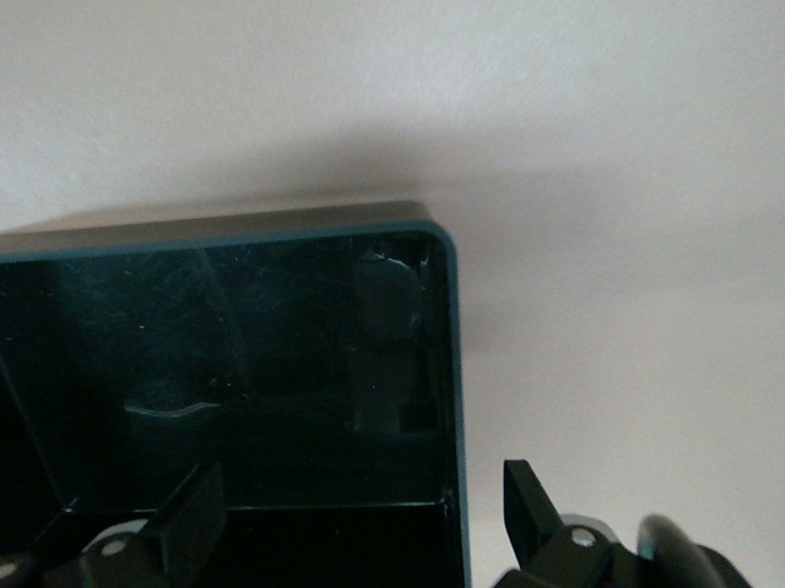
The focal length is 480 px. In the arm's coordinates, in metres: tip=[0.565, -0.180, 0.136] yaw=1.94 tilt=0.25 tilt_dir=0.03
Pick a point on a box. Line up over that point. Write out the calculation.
Box: at (276, 346)
Spot straight below the gripper: (394, 312)
Gap right in the picture ≈ -0.078 m
Gap up in the picture ≈ -0.024 m
Picture right, in the arm's axes = (cos(yaw), sin(yaw)) = (cos(1.94), sin(1.94)) = (-0.361, 0.933)
Picture up, in the arm's axes = (-sin(yaw), cos(yaw)) = (-0.933, -0.361)
Move = gap right * picture right + gap up * picture up = -0.078 * (-0.361, 0.933) + (-0.024) * (-0.933, -0.361) = (0.051, -0.064) m
New position = tip + move = (0.565, -0.180) + (0.051, -0.064) = (0.616, -0.244) m
Length of the move = sqrt(0.051^2 + (-0.064)^2) = 0.082 m
Already lined up (within 0.02 m)? 0.082 >= 0.02, so no
